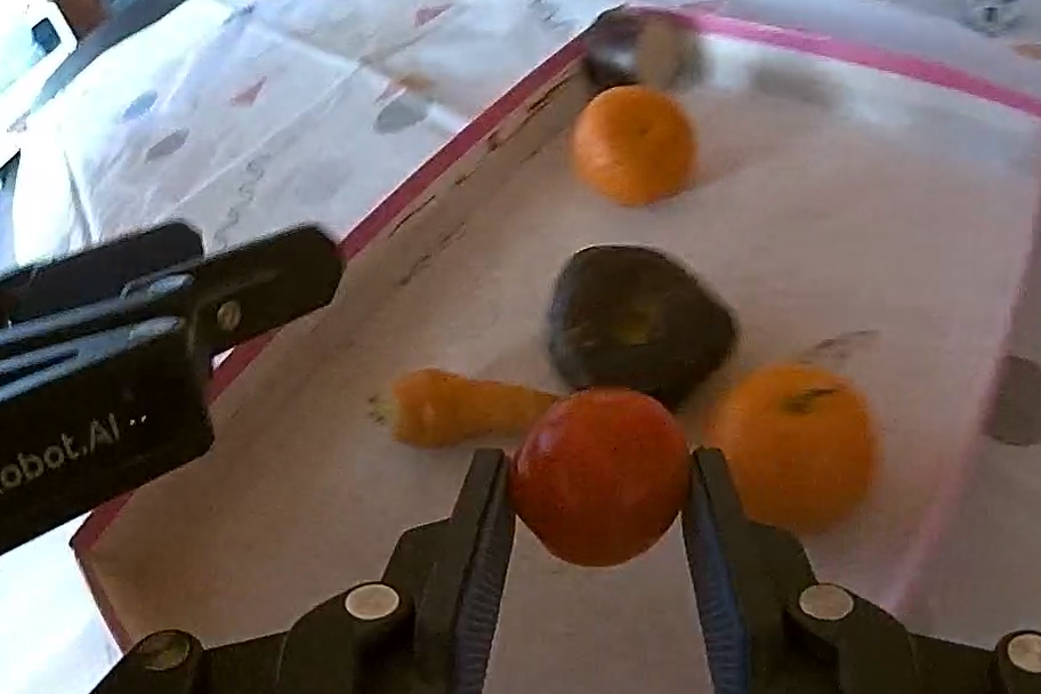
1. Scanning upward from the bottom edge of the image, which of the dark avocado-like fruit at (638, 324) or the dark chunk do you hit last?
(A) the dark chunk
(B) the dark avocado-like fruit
(A) the dark chunk
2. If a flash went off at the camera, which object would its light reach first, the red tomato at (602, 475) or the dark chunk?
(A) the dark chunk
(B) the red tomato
(B) the red tomato
